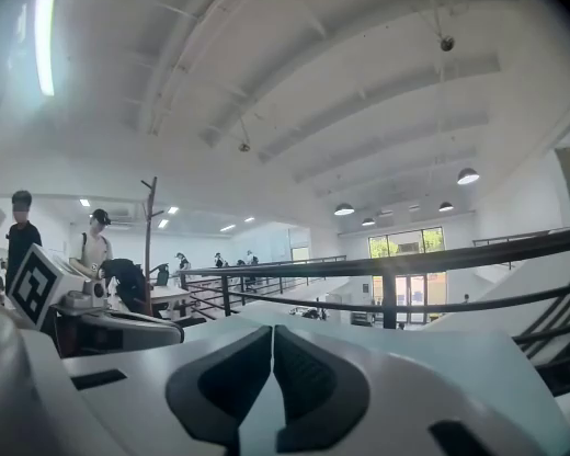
Query: What distance is the point at (187, 143) from the camera at? A rough figure will do. Reply in plain English.
Result: 3.0 meters or so.
Query: Pick the farther one: the point at (304, 144) or the point at (164, 114). Reply in plain English.
Result: The point at (304, 144), it's more distant.
Query: does the point at (398, 171) exceed 2 meters in distance from the camera
(yes/no)
Result: yes
